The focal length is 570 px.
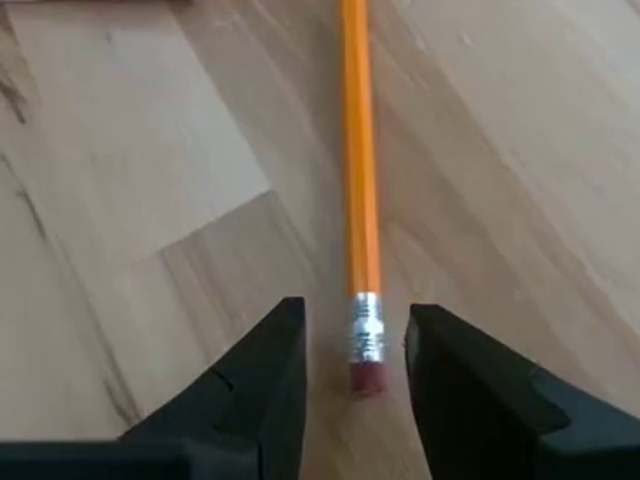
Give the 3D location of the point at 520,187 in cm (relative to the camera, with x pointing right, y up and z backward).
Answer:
(4.6, 1.2, -12.9)

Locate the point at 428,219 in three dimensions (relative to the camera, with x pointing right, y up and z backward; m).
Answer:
(0.025, 0.005, -0.130)

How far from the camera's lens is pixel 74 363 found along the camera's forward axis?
132mm

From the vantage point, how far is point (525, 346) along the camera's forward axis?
0.118m

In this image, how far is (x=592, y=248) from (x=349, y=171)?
0.056 metres

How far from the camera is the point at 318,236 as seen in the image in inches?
5.22

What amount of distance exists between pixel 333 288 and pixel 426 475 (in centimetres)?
4.3

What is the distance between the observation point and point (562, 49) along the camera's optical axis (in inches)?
5.47

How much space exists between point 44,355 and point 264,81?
8.8 centimetres

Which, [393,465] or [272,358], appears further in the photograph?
[393,465]

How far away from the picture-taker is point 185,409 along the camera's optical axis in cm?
6.4

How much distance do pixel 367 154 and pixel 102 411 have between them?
84 mm

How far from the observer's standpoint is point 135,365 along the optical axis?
129mm

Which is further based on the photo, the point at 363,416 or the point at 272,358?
the point at 363,416

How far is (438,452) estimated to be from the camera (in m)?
0.087

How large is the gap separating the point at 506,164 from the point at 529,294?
31 mm

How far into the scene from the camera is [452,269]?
0.126 m

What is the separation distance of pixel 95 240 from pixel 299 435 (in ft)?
0.262

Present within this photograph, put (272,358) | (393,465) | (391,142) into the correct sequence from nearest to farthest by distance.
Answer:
1. (272,358)
2. (393,465)
3. (391,142)

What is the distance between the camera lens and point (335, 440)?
0.387ft

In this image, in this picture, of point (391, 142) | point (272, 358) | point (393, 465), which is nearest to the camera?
point (272, 358)

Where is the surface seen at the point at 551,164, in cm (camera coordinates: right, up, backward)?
(5.3, 1.7, -13.0)

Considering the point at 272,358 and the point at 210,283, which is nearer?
the point at 272,358
